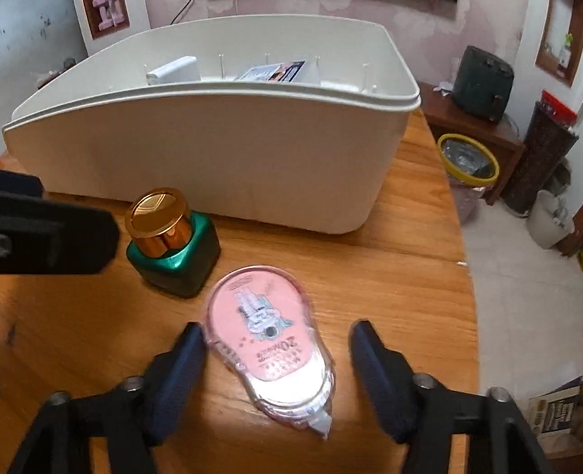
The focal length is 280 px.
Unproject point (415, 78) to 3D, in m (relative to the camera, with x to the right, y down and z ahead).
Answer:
(0.566, -0.724, 1.031)

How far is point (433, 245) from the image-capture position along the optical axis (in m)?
0.145

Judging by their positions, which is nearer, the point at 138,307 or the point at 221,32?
the point at 138,307

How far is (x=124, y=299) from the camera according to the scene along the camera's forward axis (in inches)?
4.85

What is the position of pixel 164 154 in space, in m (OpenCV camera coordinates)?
(-0.058, -0.039, 0.117)

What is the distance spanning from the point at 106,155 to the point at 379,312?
0.161m

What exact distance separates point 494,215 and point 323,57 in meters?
1.142

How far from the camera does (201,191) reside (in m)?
0.134

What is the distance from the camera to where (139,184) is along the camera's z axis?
0.140m

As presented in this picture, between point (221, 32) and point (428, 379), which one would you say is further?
point (221, 32)

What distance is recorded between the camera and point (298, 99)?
0.082m

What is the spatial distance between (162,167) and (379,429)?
0.153 metres

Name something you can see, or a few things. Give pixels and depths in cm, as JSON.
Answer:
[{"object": "pink correction-tape dispenser", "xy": [263, 332], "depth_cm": 10.0}, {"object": "yellow-rimmed waste bin", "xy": [468, 160], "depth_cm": 80.8}, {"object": "wooden table", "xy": [388, 259], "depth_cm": 13.9}, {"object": "gold cap", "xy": [171, 241], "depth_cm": 10.7}]

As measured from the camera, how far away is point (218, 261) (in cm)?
13.7

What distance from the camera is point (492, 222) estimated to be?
0.976m

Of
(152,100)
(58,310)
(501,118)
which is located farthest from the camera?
(501,118)

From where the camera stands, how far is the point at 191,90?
8.7cm
